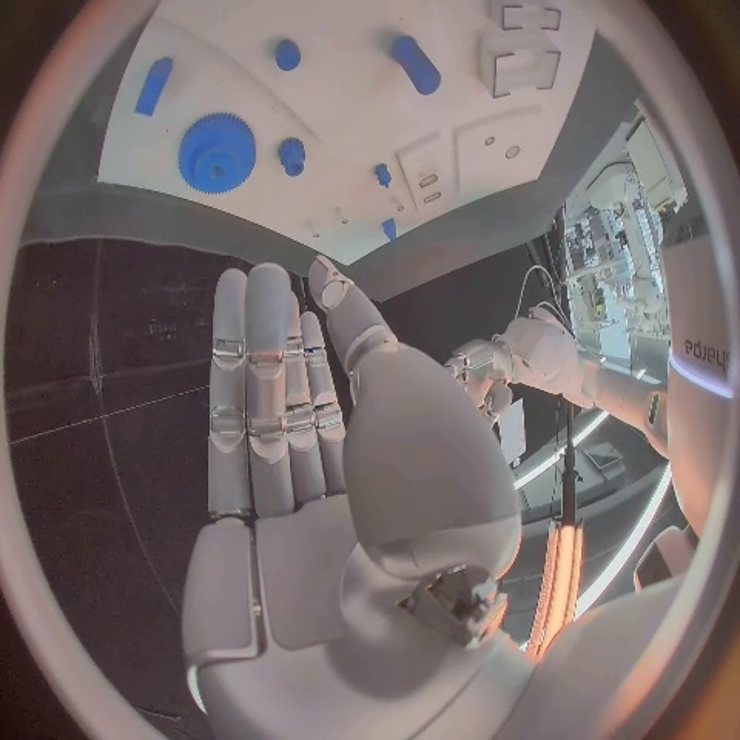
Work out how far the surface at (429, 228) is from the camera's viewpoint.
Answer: 356 mm
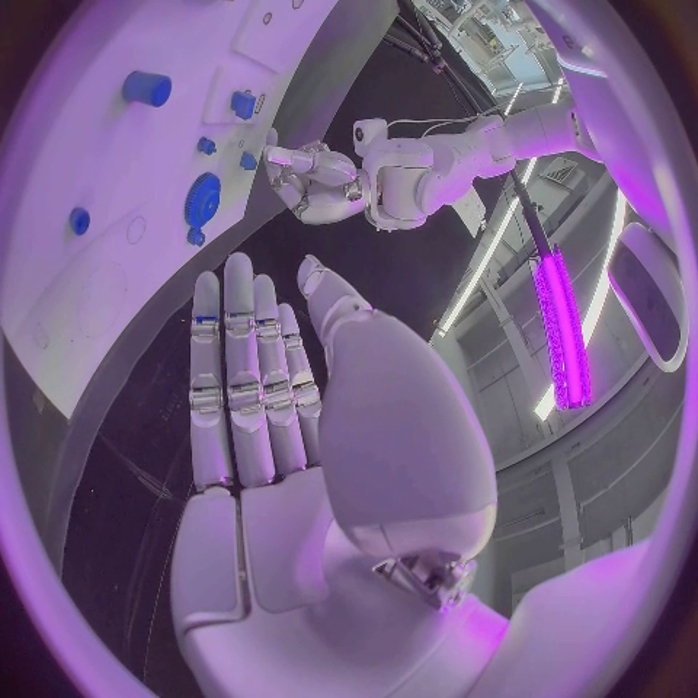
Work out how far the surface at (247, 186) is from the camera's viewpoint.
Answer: 298 mm
